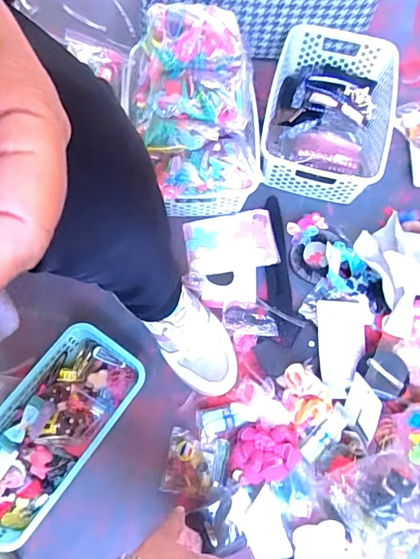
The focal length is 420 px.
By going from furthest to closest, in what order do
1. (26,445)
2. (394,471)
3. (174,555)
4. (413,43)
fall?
(413,43) → (26,445) → (394,471) → (174,555)

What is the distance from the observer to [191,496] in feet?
1.83

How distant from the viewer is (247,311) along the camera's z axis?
2.066 feet

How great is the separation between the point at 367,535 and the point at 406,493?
0.08 meters

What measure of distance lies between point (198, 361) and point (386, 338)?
270mm

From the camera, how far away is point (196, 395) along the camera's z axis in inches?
23.69

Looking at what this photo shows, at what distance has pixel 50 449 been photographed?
54.8 centimetres

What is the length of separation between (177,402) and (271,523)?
0.630 ft

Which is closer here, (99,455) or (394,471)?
(394,471)

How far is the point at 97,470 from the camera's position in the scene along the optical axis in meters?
0.58

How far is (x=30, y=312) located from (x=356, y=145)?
58.9 cm

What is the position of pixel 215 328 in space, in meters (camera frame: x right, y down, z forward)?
(0.007, 0.068, 0.593)

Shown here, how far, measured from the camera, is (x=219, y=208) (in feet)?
2.20

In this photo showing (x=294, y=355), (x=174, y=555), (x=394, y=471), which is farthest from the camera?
(x=294, y=355)

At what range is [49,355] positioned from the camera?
574mm

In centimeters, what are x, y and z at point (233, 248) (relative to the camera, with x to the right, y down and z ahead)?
(3.7, -4.9, 67.0)

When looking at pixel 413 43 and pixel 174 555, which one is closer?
pixel 174 555

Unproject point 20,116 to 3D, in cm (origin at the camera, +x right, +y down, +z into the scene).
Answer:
(-4.9, -4.2, 11.0)

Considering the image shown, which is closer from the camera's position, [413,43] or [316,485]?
[316,485]

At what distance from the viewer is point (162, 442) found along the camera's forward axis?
0.59 metres

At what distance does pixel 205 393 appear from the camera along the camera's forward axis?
596 millimetres

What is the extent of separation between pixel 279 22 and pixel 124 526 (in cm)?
81.2

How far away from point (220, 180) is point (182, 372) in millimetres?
272
